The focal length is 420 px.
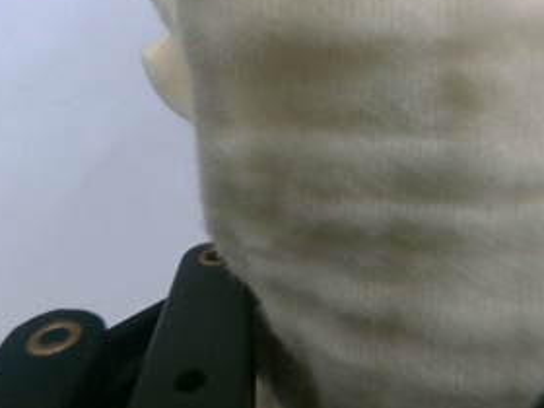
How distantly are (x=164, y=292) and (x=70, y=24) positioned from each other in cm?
16.3

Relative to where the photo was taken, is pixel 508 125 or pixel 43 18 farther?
pixel 43 18

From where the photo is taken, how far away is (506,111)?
4.8cm

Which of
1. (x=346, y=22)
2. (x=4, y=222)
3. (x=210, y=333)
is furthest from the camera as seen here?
(x=4, y=222)

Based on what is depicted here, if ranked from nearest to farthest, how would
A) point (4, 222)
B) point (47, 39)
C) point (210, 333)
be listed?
point (210, 333), point (4, 222), point (47, 39)

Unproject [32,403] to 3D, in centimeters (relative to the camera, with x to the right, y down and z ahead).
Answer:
(-3.1, 2.6, 5.7)

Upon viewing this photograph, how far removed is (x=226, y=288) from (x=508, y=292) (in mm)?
49

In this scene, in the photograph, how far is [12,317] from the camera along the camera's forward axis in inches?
7.84

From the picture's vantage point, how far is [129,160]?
0.736ft

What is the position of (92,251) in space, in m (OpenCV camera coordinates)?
(-0.086, 0.023, 0.209)

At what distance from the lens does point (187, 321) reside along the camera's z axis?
0.234 ft

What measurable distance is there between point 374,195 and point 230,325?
0.034m

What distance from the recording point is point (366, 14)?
1.88 inches

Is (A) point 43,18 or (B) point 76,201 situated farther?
(A) point 43,18

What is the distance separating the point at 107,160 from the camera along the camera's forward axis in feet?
0.735

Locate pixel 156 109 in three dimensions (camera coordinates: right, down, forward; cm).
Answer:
(-6.2, -5.1, 23.4)

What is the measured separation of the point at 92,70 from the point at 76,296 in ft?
0.400

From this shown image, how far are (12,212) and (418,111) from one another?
0.718ft

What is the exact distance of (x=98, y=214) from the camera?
0.215 metres

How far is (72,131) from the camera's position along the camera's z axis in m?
0.228

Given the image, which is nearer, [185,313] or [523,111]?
[523,111]

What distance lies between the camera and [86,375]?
61mm
